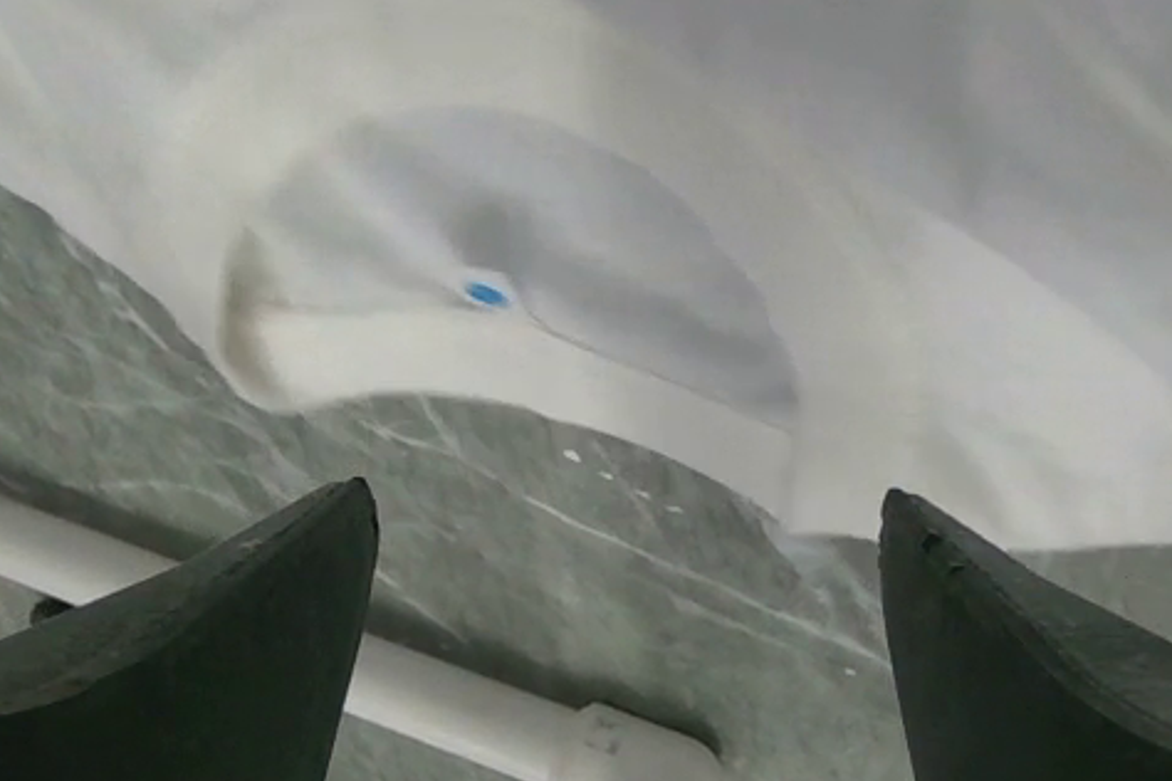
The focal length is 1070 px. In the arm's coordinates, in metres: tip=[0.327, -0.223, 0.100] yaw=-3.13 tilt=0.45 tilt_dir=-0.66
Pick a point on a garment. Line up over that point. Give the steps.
Garment: at (1059, 156)
Spot straight below the gripper: (786, 251)
Gap right in the image: about 0.046 m
Gap up in the image: about 0.027 m
Image right, in the arm's axes = (cos(yaw), sin(yaw)) = (cos(-3.13), sin(-3.13)) = (-1.000, -0.012)
Image up, in the arm's axes = (-sin(yaw), cos(yaw)) = (0.012, -1.000)
Move = gap right * image right + gap up * image up = 0.046 * (-1.000, -0.012) + 0.027 * (0.012, -1.000) = (-0.046, -0.028) m
Goal = tip + move = (0.327, -0.223) + (-0.046, -0.028) = (0.281, -0.251) m
Length of the move = sqrt((-0.046)^2 + (-0.028)^2) = 0.054 m
Already lined up (within 0.02 m)? 0.054 >= 0.02, so no
